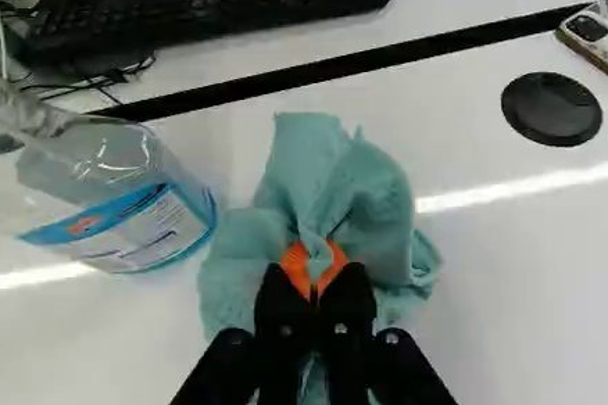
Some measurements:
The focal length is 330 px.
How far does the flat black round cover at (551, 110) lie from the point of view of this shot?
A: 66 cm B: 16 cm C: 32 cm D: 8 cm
C
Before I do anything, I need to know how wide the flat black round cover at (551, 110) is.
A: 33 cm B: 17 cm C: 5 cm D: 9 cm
D
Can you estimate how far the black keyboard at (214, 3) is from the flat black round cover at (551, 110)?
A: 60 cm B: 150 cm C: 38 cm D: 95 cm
C
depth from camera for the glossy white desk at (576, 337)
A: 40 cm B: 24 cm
B
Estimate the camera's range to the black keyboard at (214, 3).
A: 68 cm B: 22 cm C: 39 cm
C
